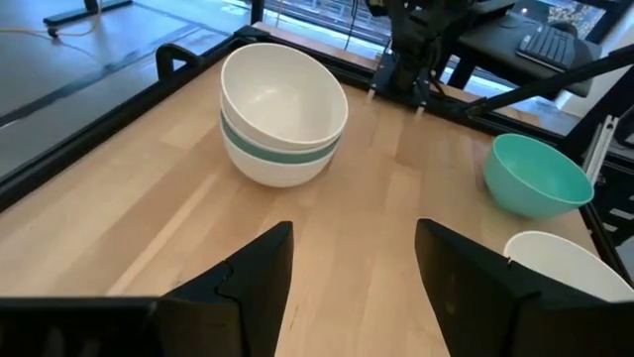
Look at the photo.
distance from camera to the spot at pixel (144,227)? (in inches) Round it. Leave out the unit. 13
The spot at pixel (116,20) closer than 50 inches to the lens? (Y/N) N.
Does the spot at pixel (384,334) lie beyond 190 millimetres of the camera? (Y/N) Y.
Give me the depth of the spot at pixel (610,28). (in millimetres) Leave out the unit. 989
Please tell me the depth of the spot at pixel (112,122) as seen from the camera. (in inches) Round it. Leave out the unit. 17
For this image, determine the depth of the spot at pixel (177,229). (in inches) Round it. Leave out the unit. 14
